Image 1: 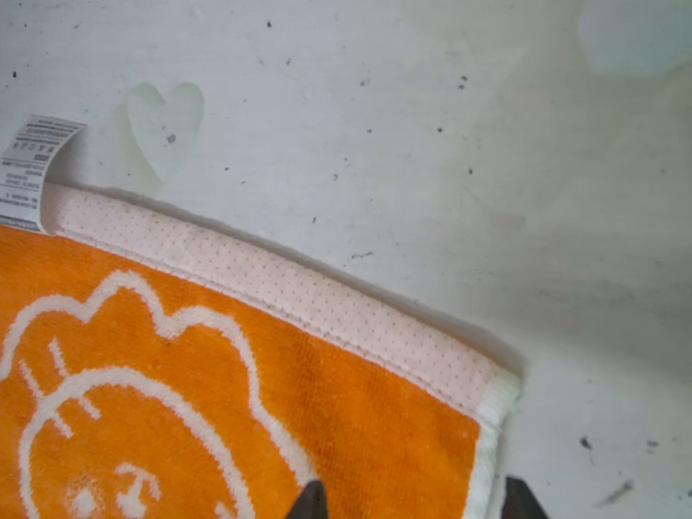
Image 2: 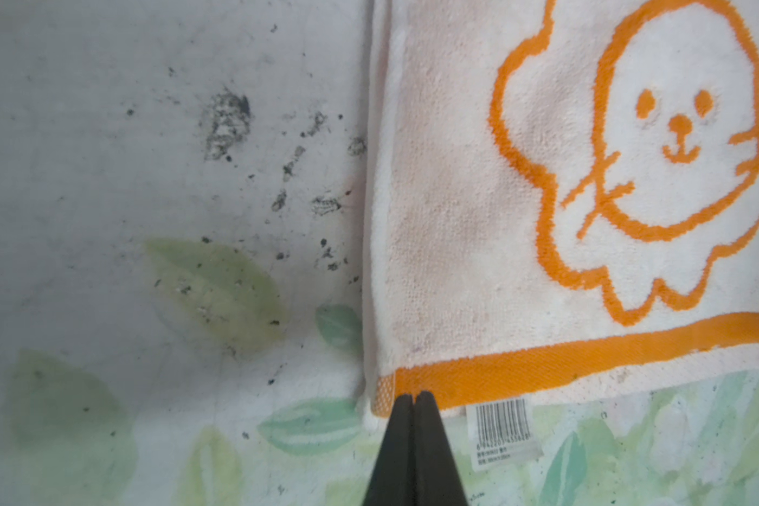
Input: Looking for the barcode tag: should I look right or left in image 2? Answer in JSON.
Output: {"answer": "right"}
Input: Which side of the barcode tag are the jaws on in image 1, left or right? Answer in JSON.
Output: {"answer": "right"}
